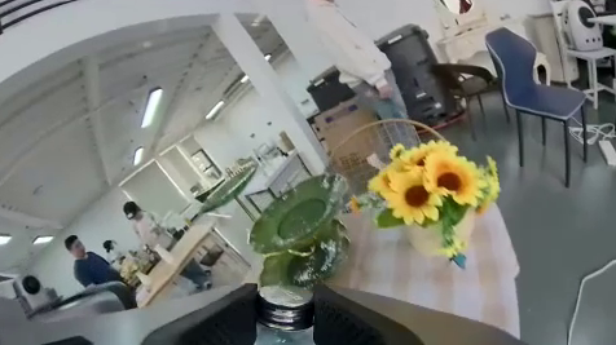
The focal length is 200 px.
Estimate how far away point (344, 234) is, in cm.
41.0
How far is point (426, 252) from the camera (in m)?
0.297
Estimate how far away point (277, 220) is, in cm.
37.9
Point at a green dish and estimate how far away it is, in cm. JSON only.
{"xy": [294, 220], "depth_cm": 35.5}
